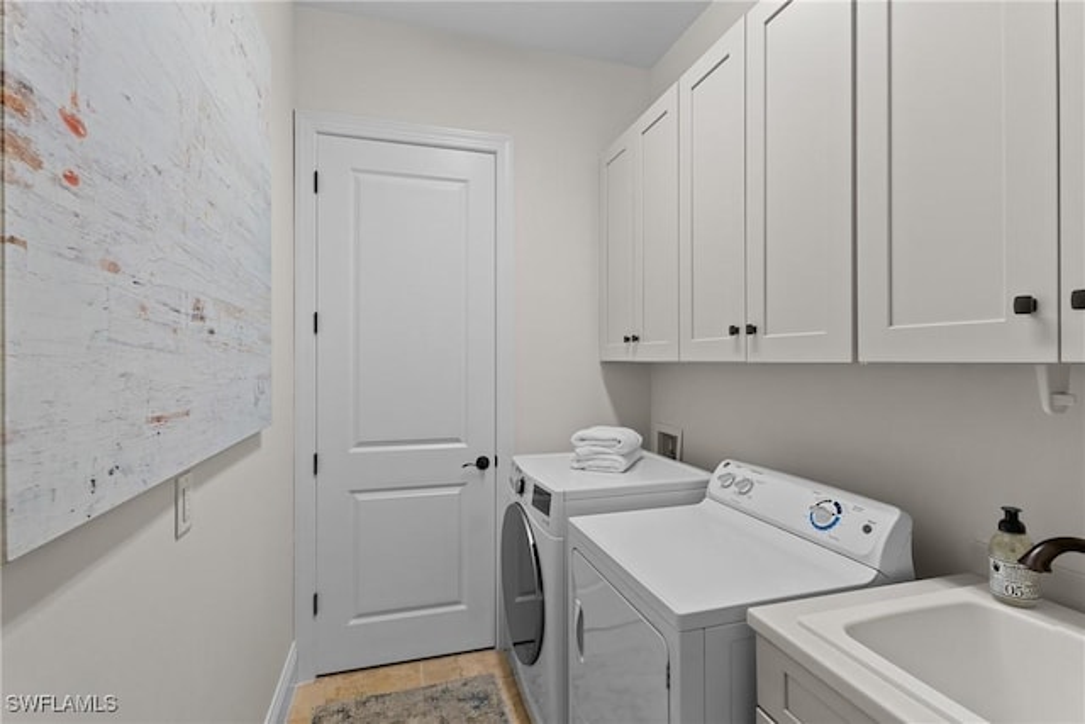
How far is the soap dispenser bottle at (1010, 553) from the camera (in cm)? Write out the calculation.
Opposite edges: (1010, 506), (1016, 605)
Physical size: about 18.4 cm
Size in the image = sqrt((1016 - 1010)^2 + (605 - 506)^2) = 99 px
Focal length: about 540 px
Distance = focal length * physical size / size in the image = 540 * 18.4 / 99 = 100.4 cm
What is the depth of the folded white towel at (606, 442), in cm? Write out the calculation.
Opposite edges: (571, 435), (642, 443)
Physical size: about 27.8 cm
Size in the image = sqrt((642 - 571)^2 + (443 - 435)^2) = 71 px
Distance = focal length * physical size / size in the image = 540 * 27.8 / 71 = 211.4 cm
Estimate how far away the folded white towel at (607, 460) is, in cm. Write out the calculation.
Opposite edges: (571, 459), (642, 456)
Physical size: about 26.7 cm
Size in the image = sqrt((642 - 571)^2 + (459 - 456)^2) = 71 px
Distance = focal length * physical size / size in the image = 540 * 26.7 / 71 = 203.1 cm
